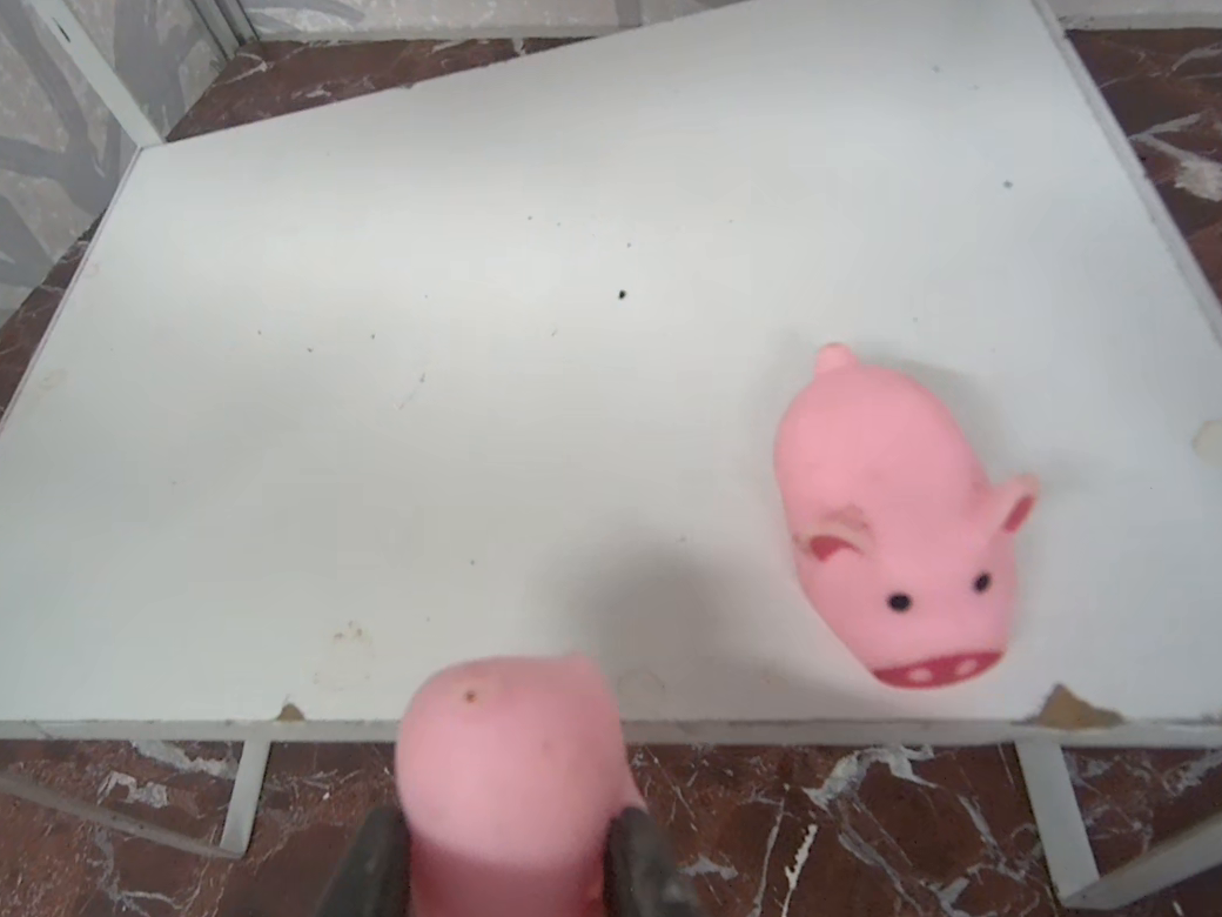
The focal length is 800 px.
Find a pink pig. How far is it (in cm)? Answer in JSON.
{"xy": [897, 517], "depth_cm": 11.4}
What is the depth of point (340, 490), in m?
0.182
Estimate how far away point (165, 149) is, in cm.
29.7
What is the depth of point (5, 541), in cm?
20.6
